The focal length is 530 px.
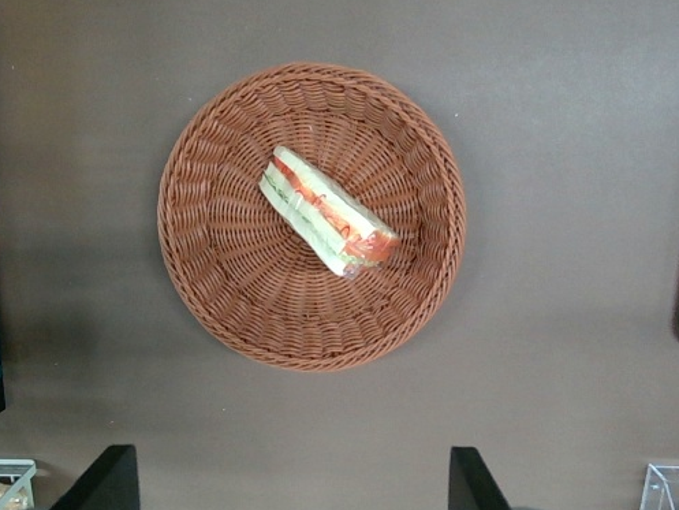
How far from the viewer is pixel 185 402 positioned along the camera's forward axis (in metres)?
0.61

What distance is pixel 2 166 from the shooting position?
55.9 centimetres

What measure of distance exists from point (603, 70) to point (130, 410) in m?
0.62

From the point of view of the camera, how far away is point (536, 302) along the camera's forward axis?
0.57 metres

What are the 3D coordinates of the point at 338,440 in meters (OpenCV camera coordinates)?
(-0.002, 0.218, 0.611)

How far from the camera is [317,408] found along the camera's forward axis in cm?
60.3

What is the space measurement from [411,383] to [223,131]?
0.34 meters

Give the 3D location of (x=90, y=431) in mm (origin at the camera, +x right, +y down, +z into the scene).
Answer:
(-297, 210, 618)

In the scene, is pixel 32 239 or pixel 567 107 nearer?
pixel 567 107

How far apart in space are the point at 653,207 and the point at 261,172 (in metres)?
0.40

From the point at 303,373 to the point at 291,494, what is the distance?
0.522ft

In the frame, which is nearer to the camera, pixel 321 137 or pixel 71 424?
pixel 321 137

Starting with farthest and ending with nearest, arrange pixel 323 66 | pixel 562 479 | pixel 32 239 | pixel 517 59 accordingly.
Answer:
pixel 562 479, pixel 32 239, pixel 517 59, pixel 323 66

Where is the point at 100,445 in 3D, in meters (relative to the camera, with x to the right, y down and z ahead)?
(-0.287, 0.228, 0.621)

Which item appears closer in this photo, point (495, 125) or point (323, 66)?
point (323, 66)

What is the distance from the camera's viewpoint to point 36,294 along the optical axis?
1.922 feet

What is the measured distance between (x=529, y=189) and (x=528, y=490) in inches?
14.00

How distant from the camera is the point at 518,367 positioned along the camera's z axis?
1.926ft

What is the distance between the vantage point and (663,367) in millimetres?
582

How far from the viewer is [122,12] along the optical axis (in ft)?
1.73

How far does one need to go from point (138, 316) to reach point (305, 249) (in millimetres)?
206

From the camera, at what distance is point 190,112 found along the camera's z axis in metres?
0.54

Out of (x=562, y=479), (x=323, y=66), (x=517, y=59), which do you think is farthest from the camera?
(x=562, y=479)
